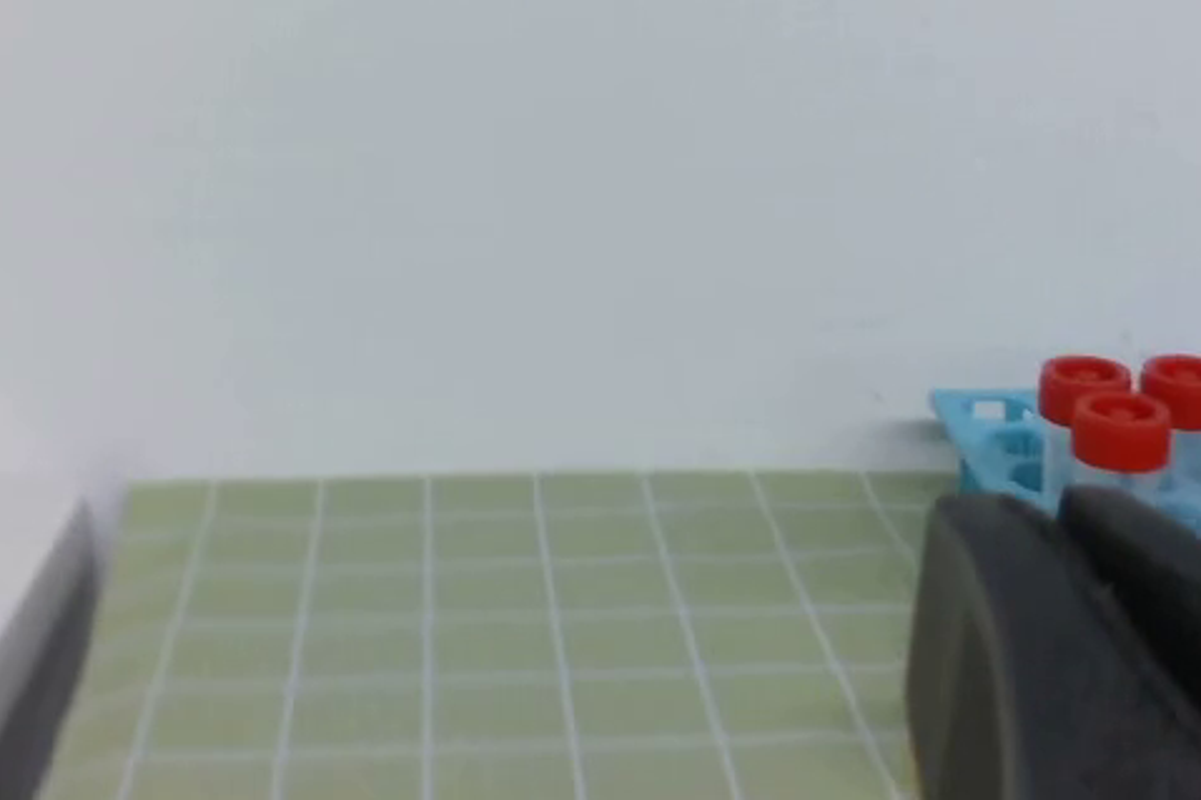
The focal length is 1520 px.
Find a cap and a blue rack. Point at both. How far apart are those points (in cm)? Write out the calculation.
Cap: at (1119, 430), depth ≈ 49.8 cm
Blue rack: at (991, 425), depth ≈ 64.7 cm
Offset in the image plane ≈ 2.2 cm
Depth offset = 64.7 - 49.8 = 14.9 cm
Total distance = sqrt(offset in the image plane^2 + depth offset^2) = sqrt(2.2^2 + 14.9^2) = 15.1 cm
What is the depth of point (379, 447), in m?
0.73
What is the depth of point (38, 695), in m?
0.65
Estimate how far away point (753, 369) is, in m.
0.71
